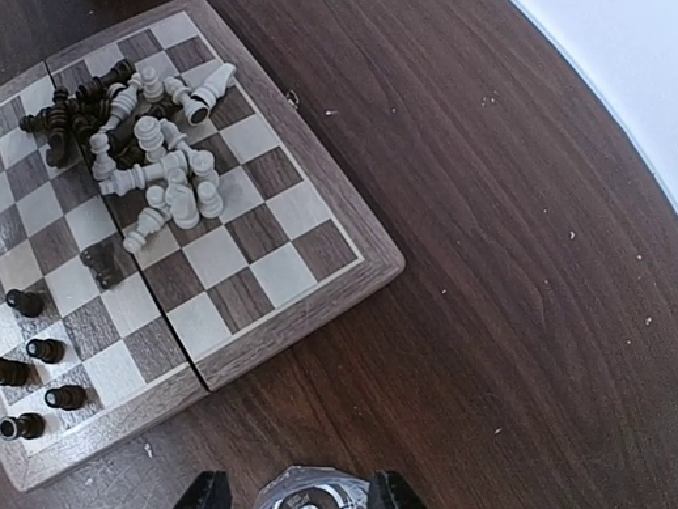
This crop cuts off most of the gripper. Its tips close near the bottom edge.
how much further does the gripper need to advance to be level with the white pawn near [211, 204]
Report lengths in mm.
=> About 190 millimeters.
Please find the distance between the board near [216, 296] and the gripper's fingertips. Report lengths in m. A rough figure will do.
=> 0.17 meters, roughly.
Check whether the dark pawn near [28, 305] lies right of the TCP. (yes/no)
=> No.
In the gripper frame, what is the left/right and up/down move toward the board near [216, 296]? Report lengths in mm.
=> The sideways and vertical offset from the gripper's axis to the board near [216, 296] is 46 millimeters to the left and 37 millimeters down.
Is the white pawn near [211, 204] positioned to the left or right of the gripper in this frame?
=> The answer is left.
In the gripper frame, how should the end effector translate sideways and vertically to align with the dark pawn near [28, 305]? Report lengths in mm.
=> Go 160 millimeters to the left and 33 millimeters down.
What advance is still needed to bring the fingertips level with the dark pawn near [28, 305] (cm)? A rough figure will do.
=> 14 centimeters or so.
